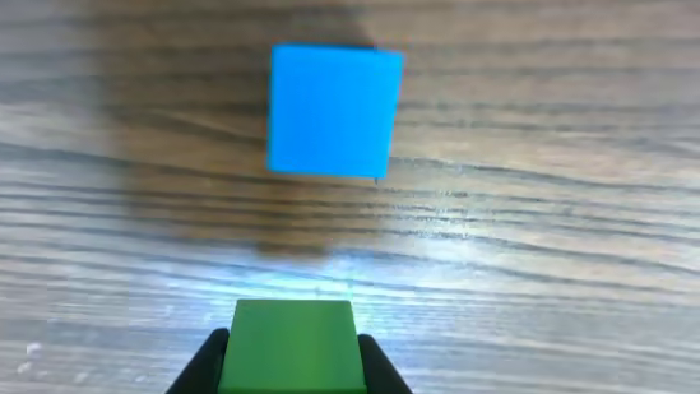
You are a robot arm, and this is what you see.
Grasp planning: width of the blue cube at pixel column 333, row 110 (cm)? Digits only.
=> 2.4
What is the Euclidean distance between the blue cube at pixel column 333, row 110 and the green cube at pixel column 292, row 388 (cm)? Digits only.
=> 5.2
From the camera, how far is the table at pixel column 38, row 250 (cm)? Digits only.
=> 12.2
